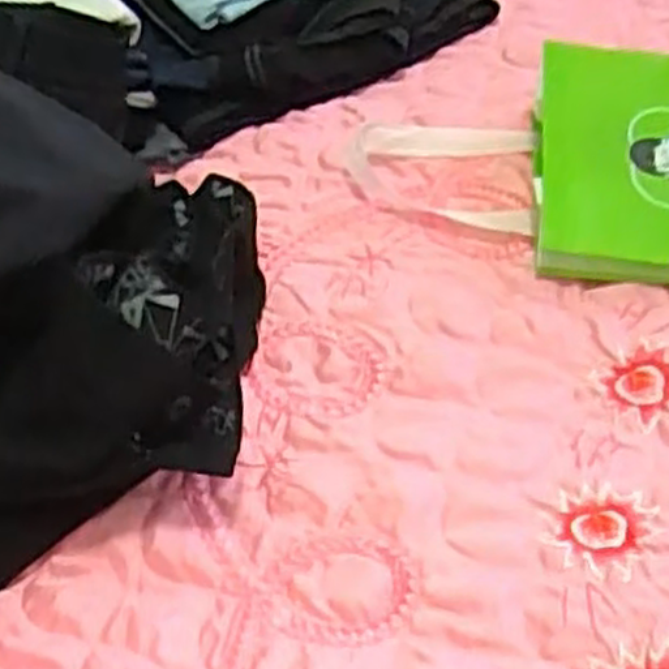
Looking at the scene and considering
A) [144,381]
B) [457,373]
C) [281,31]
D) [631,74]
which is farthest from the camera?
[281,31]

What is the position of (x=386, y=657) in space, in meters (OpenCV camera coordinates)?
(0.028, 0.173, 0.525)

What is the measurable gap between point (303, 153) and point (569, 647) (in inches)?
18.51

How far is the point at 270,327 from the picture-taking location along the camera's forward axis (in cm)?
70.8

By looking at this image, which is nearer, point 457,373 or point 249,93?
point 457,373

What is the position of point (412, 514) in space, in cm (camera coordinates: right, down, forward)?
(4.6, 10.6, 58.5)

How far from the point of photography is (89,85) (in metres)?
0.787

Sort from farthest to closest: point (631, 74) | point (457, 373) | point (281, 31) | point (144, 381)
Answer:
1. point (281, 31)
2. point (631, 74)
3. point (457, 373)
4. point (144, 381)

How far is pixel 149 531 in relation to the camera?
0.591m

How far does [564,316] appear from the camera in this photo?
0.689 meters

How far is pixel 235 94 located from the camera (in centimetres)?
86.7

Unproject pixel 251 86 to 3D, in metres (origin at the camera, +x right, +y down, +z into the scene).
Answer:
(-0.067, -0.195, 0.859)

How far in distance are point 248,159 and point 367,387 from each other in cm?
26.1

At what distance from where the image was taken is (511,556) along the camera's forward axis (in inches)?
22.26

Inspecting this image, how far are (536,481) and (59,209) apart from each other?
12.82 inches

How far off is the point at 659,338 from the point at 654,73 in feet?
0.751

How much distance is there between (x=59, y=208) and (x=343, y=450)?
0.726 feet

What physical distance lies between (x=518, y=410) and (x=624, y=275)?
135 mm

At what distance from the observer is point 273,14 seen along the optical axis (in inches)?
35.35

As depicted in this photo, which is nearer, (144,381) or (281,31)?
(144,381)

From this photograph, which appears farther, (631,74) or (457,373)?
(631,74)

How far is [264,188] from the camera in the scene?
32.03 inches

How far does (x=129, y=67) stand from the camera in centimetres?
82.0
